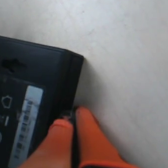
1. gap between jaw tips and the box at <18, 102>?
about 31 millimeters
